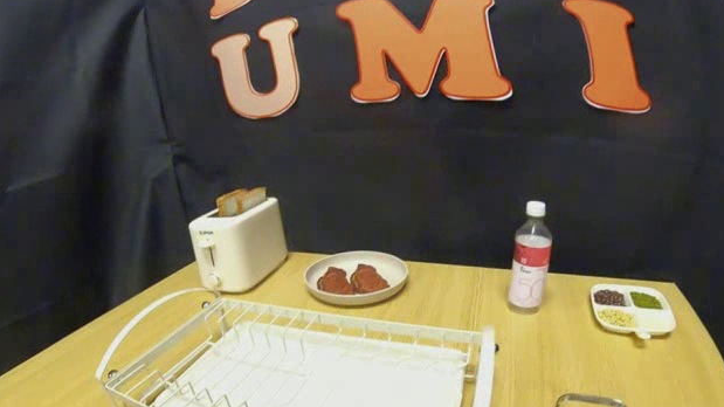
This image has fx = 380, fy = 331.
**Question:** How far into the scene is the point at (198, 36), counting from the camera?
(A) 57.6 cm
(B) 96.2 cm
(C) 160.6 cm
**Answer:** (B)

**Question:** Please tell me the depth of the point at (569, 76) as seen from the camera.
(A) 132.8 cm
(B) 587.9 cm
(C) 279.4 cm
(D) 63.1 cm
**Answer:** (D)

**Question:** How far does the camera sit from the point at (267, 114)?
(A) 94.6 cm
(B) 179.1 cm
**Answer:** (A)

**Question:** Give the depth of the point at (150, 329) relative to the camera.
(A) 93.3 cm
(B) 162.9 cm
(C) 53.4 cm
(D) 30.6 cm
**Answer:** (C)

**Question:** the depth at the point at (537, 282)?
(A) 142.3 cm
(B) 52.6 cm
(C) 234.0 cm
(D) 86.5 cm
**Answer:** (B)

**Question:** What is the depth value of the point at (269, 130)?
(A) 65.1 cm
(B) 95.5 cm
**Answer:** (B)

